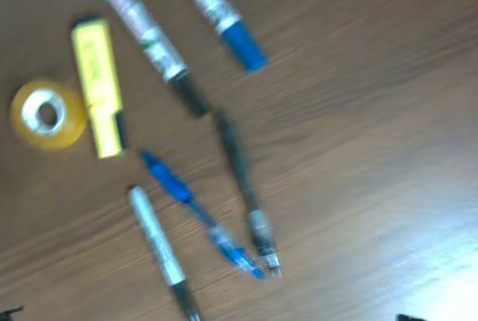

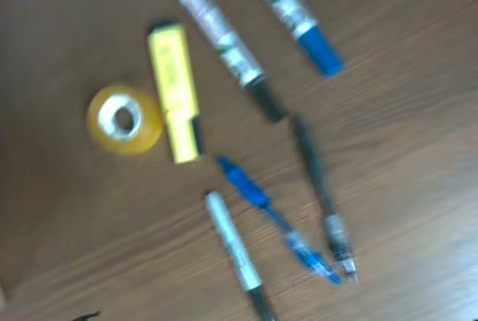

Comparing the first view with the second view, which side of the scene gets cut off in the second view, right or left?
right
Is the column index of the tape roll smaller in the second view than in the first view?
no
